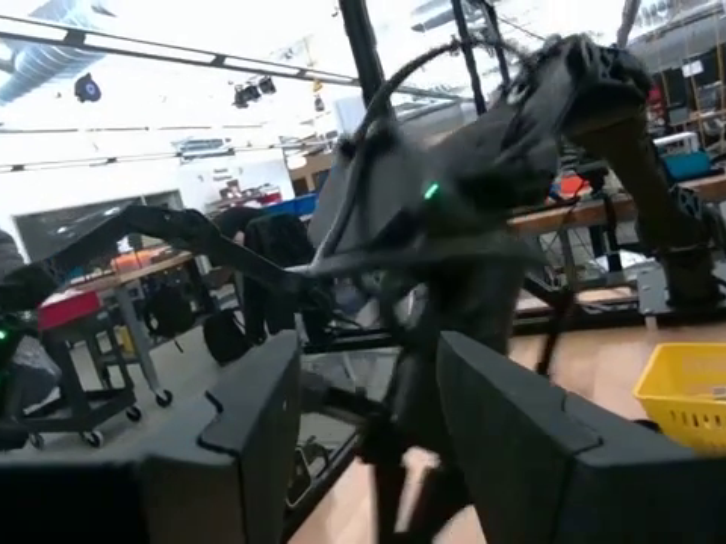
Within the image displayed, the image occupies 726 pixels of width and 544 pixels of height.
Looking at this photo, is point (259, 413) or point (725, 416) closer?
point (259, 413)

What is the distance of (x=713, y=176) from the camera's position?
1775 mm

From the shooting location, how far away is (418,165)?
23.7 centimetres

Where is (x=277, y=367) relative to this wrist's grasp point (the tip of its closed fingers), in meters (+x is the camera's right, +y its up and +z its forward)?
(-0.018, 0.001, -0.026)

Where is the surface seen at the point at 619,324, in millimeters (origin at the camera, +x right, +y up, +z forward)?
(355, -72, 706)

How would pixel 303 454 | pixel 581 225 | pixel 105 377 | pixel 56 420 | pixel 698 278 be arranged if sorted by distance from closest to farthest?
pixel 303 454 → pixel 698 278 → pixel 581 225 → pixel 56 420 → pixel 105 377

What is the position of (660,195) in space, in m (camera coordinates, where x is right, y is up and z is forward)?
(0.348, 0.090, 0.599)

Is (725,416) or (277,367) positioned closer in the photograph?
(277,367)

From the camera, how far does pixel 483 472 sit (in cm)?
8.5

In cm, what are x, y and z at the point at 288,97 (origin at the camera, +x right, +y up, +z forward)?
(-82.3, 190.9, 530.4)

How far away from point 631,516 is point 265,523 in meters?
0.05

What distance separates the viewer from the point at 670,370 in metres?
0.50

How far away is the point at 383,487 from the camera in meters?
0.26

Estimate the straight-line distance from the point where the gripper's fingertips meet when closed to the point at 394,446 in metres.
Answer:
0.16

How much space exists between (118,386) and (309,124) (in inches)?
132.20

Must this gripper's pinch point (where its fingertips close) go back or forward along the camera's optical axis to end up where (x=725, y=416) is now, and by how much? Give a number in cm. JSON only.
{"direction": "forward", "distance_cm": 29.1}

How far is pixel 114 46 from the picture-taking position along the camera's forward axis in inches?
110.98

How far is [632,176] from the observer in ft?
1.87

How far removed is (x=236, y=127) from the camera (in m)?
5.12

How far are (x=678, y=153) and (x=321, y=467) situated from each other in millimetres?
2027

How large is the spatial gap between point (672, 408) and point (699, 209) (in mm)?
318

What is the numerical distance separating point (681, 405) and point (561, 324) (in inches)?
12.70

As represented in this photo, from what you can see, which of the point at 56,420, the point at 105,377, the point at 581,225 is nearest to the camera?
the point at 581,225

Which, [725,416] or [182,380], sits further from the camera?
[182,380]

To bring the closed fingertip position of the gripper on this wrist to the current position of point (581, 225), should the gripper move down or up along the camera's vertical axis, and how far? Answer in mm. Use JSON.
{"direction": "up", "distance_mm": 188}

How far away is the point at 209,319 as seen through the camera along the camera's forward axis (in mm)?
4049

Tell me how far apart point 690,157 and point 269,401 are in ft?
7.34
